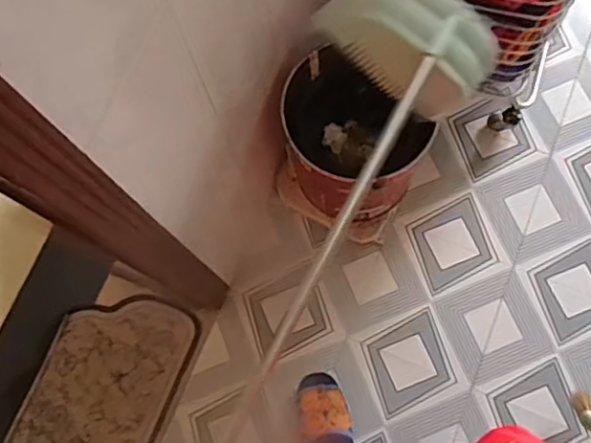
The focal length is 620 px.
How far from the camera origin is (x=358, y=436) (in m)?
1.369

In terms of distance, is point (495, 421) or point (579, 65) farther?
point (579, 65)

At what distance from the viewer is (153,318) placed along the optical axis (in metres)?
1.486

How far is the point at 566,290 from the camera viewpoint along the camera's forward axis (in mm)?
1453

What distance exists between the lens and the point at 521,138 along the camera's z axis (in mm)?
1539

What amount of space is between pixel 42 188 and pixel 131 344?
954 mm

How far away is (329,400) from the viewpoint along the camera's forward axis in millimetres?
1322

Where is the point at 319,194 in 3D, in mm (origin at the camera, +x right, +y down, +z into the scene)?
(53, -58, 1337)

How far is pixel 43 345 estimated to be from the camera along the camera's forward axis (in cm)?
149.1

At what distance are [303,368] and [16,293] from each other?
0.715m

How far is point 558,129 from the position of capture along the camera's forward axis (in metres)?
1.542

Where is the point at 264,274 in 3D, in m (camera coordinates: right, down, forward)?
(-0.077, 0.130, 1.520)

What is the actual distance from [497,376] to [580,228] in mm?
414

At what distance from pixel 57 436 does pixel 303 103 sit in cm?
94.5

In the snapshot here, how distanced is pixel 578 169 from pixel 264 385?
92.6 centimetres

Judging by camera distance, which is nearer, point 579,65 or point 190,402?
point 190,402

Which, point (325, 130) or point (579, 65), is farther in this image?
point (579, 65)

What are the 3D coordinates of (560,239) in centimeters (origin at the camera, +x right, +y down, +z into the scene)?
(63.9, 4.4, 148.1)

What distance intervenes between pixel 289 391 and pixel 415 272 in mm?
408

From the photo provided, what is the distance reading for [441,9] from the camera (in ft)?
2.851

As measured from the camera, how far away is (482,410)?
1386 mm
